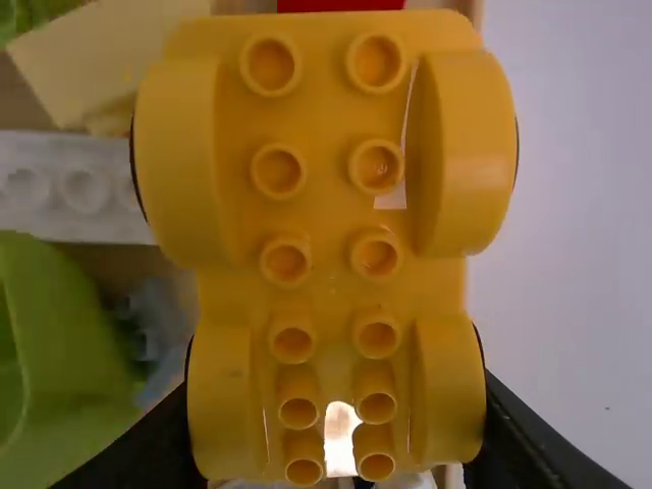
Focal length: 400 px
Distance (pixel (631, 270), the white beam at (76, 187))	0.20 m.
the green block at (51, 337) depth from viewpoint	0.10 m.
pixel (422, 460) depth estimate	0.08 m.
